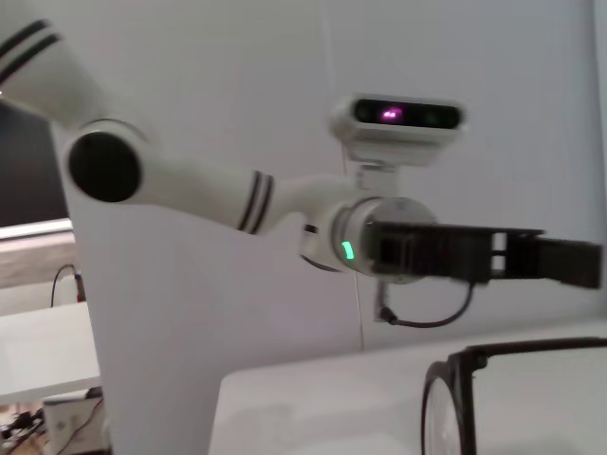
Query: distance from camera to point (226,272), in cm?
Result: Roughly 81.8 cm from the viewpoint.
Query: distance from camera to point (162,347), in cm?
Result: Roughly 82.3 cm from the viewpoint.
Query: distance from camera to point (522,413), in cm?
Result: Roughly 65.1 cm from the viewpoint.
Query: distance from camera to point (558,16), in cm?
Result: Roughly 81.7 cm from the viewpoint.
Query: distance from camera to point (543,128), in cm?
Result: Roughly 84.4 cm from the viewpoint.
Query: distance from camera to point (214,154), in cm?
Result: Roughly 78.5 cm from the viewpoint.
